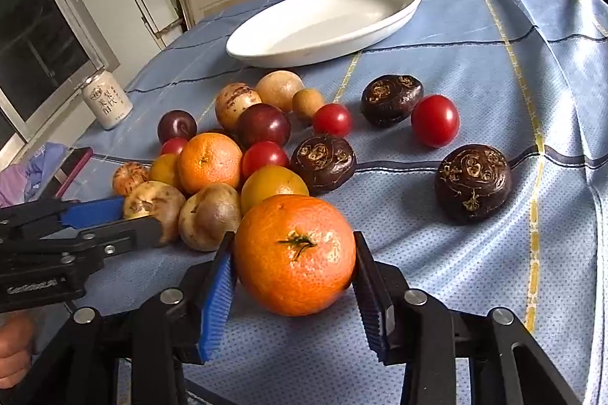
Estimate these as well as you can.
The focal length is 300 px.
The white plate at (319, 25) needs to end up where the orange at (294, 248) is; how far left/right, up/down and forward/back should it go by the camera's axes? In centimetres, please. Use signs: + is right and up and forward.
-3.3, -21.9, -29.7
is the orange at (294, 248) too wide for a gripper opening of 7 cm? (yes/no)
no
